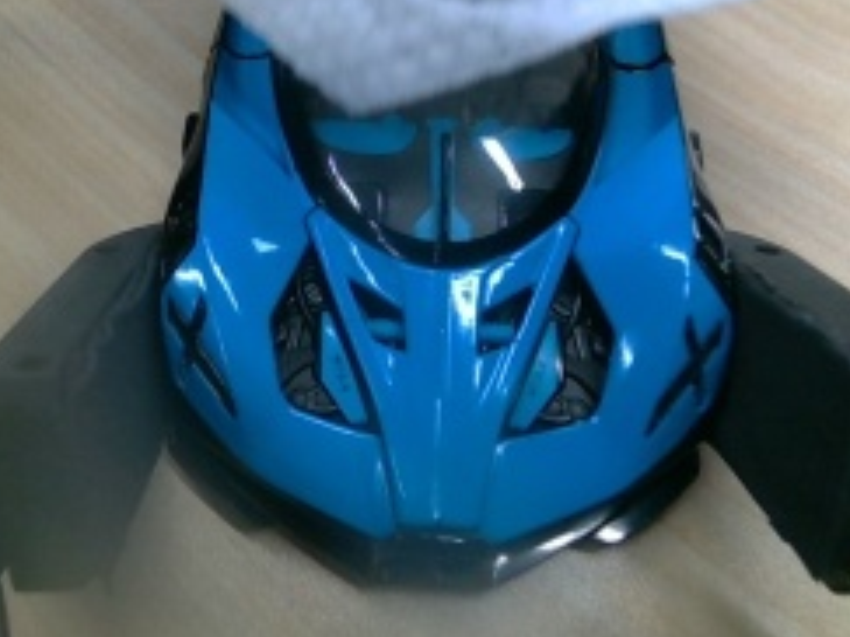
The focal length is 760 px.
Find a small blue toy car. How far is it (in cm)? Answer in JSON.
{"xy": [442, 271], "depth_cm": 8.7}
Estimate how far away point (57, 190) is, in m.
0.121
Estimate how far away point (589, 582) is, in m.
0.092
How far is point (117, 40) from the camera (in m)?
0.138
